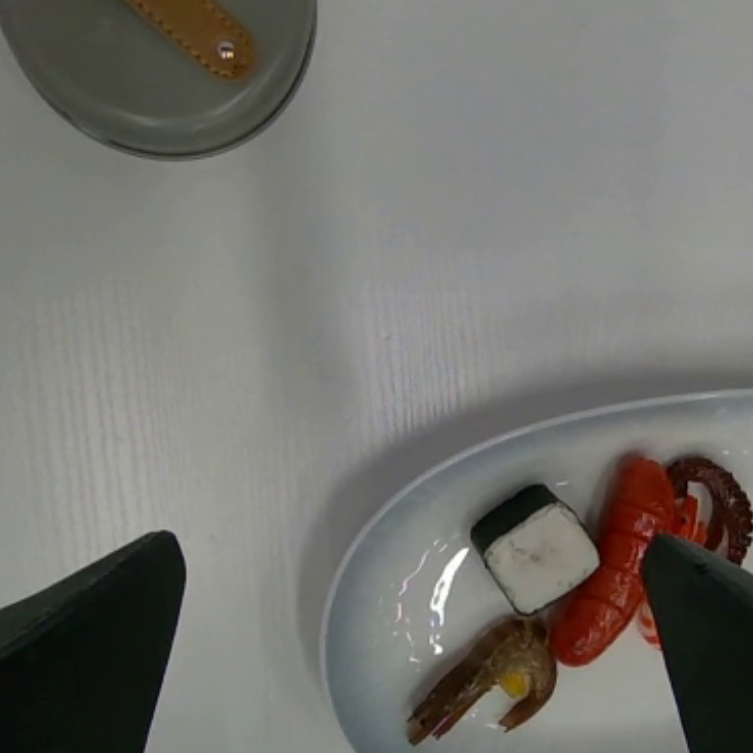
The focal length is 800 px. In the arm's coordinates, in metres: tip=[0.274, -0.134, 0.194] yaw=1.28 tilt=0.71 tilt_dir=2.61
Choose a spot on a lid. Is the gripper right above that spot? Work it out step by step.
Lid: pixel (152, 46)
Going straight down, the gripper lands at: (333, 416)
Offset right in the picture ≈ -0.062 m
Offset up in the picture ≈ 0.131 m
Picture right, in the arm's axes = (cos(yaw), sin(yaw)) = (cos(1.28), sin(1.28)) = (0.287, 0.958)
Picture up, in the arm's axes = (-sin(yaw), cos(yaw)) = (-0.958, 0.287)
Move = offset right × picture right + offset up × picture up = -0.062 × (0.287, 0.958) + 0.131 × (-0.958, 0.287) = (-0.143, -0.022) m
Target = tip + move = (0.274, -0.134) + (-0.143, -0.022) = (0.131, -0.156) m
Distance to move = √((-0.143)² + (-0.022)²) = 0.145 m
Lined up (within 0.02 m)? 0.145 ≥ 0.02, so no
